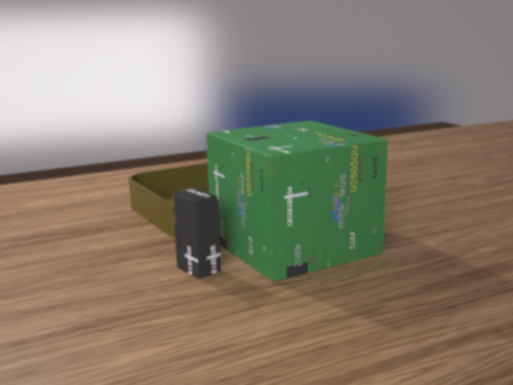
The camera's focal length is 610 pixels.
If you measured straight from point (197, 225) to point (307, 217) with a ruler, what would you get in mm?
71
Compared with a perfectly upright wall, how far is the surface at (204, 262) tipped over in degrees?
0
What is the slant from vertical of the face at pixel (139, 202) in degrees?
0
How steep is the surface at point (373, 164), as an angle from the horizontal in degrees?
90
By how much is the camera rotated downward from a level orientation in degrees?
16
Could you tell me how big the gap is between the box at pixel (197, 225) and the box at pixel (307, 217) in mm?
21
